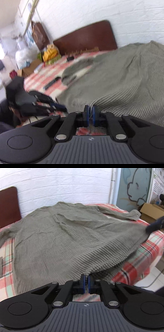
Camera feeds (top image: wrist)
What distance is there between the spot at pixel (145, 90) and the shirt located at (136, 82)? In inches, please. A rough figure will do. 2
What distance is there between the spot at pixel (117, 85) and the spot at pixel (25, 44)? In inches, please. A rough figure will do. 87
What distance is there between the spot at pixel (100, 123) and the spot at pixel (149, 56)? In inches, please. A rough figure will do. 18
What distance is there between the spot at pixel (141, 48) and the spot at pixel (73, 23)? In inches, please. A rough figure will do. 25
Find the depth of the shirt located at (136, 82). In inches, please. A rough figure will do. 12
farther from camera: the spot at pixel (117, 85) or the spot at pixel (100, 123)? spot at pixel (117, 85)
